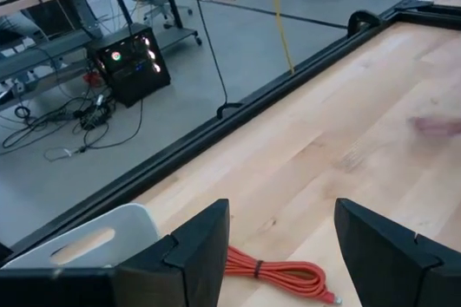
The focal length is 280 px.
Input: How far off are the gripper fingertips from the white holder at <88, 243>? A rough figure will do. Tell me briefly.
Output: The gap between the jaw tips and the white holder at <88, 243> is about 25 cm.
